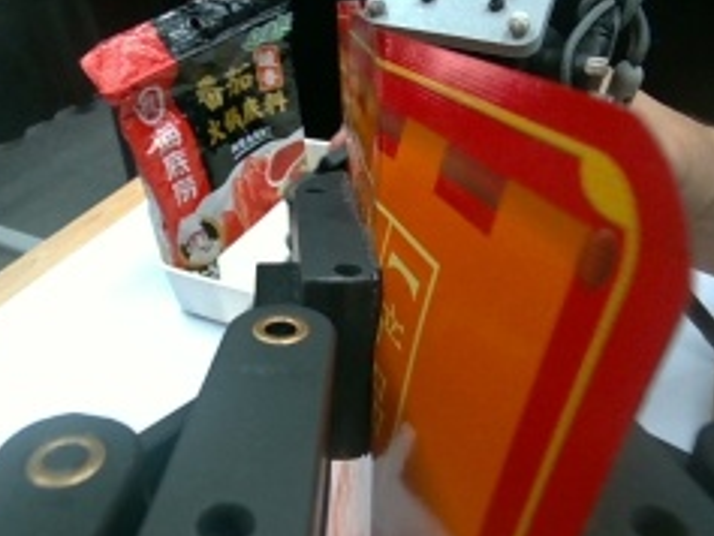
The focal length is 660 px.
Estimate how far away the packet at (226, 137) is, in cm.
46.7
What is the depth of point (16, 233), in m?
1.871
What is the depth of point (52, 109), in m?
2.566
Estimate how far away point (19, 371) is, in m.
0.472
